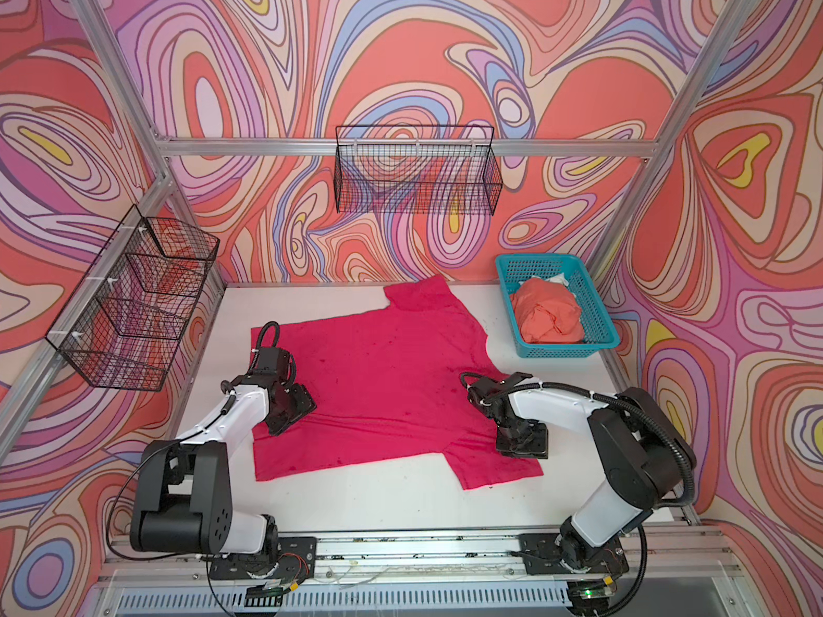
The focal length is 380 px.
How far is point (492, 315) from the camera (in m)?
1.170
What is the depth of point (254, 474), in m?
0.848
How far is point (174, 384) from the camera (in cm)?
101.0
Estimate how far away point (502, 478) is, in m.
0.839
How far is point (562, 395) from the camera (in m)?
0.585
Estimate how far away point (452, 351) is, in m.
1.069
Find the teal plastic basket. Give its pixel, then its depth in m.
(511, 271), 1.207 m
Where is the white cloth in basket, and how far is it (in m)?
(562, 282), 1.203 m
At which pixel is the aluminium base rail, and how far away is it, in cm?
(414, 575), 73.6 cm
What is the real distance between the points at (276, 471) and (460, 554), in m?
0.427
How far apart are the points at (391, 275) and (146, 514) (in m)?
0.955
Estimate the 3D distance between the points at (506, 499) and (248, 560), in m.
0.526
